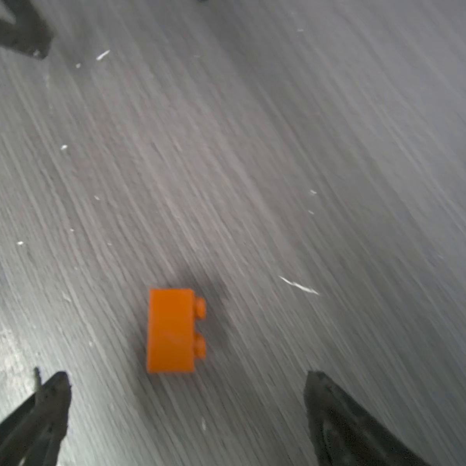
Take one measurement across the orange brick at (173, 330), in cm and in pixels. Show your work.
Actual size ~ 1.9 cm
Edges: (147, 330), (195, 331)
Apparent size = sqrt((195 - 147)**2 + (331 - 330)**2) = 48 px
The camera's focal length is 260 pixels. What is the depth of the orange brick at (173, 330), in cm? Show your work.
Depth = focal length * actual size / apparent size = 260 * 1.9 / 48 = 10.3 cm
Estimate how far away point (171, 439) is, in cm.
12.6
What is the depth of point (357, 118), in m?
0.18
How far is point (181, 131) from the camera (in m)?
0.17
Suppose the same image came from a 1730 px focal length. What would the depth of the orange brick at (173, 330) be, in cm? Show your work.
Depth = focal length * actual size / apparent size = 1730 * 1.9 / 48 = 68.5 cm
